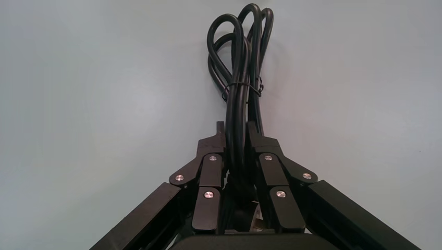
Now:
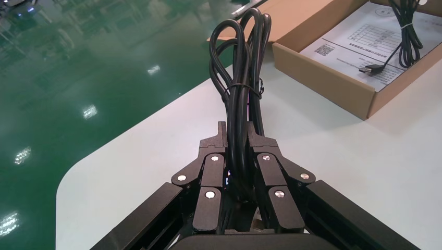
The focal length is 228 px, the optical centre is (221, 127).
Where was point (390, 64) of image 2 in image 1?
out of view
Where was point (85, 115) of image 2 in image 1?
out of view
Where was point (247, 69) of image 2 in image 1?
moved
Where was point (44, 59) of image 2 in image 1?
out of view
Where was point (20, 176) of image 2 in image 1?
out of view
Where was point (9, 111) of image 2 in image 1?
out of view
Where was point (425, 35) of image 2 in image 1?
out of view
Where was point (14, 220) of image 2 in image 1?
out of view
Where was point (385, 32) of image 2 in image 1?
out of view
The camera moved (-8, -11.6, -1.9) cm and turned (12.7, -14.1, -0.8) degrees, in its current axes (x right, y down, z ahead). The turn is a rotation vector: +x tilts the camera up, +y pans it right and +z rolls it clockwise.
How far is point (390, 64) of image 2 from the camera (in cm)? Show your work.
Match in image 1: out of view, so can't triangulate
Depth by eye ≈ 32.6 cm
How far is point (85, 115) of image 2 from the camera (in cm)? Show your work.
Match in image 1: out of view, so can't triangulate
Depth by eye ≈ 52.9 cm
